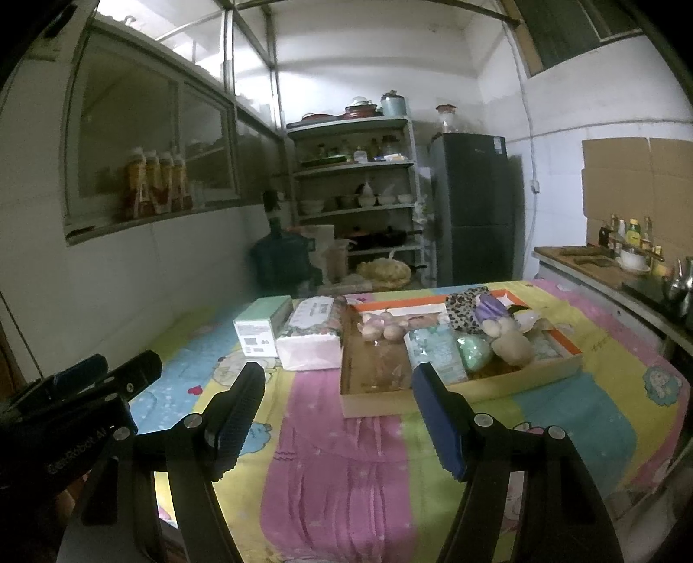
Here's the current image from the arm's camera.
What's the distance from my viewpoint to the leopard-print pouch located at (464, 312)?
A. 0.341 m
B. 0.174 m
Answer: A
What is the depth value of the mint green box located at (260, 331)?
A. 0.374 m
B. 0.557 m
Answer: A
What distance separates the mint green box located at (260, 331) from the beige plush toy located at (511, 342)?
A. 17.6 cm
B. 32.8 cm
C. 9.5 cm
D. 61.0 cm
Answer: B
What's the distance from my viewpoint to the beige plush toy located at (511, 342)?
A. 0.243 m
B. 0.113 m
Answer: A
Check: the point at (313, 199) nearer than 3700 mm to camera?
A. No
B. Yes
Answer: B
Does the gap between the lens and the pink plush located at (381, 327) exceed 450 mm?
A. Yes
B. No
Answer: B
